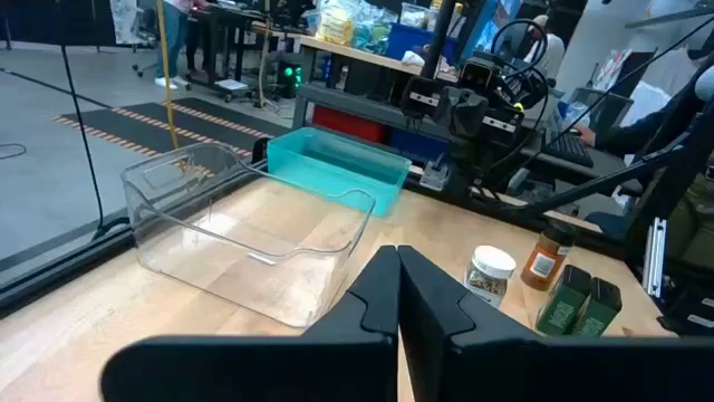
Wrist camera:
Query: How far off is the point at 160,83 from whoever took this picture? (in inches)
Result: 170.4 inches from the camera.
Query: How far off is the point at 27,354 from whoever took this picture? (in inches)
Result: 11.4 inches from the camera.
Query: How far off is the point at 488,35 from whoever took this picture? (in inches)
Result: 50.9 inches from the camera.
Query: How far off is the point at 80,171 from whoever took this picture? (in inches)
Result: 85.3 inches from the camera.
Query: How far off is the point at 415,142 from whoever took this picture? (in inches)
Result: 99.2 inches from the camera.
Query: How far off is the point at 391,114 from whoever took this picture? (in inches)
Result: 93.2 inches from the camera.
